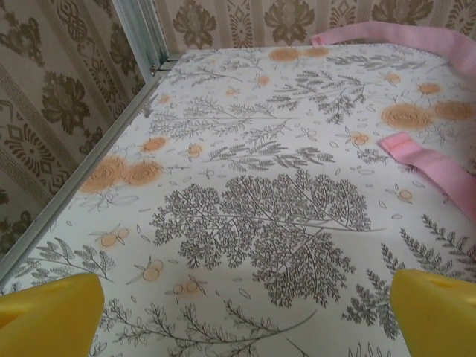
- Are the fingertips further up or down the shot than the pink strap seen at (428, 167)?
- In the shot, the fingertips appear further down.
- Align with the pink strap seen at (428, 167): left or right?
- Easy: right.
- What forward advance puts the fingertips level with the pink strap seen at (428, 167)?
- The pink strap seen at (428, 167) is 13.0 cm ahead.
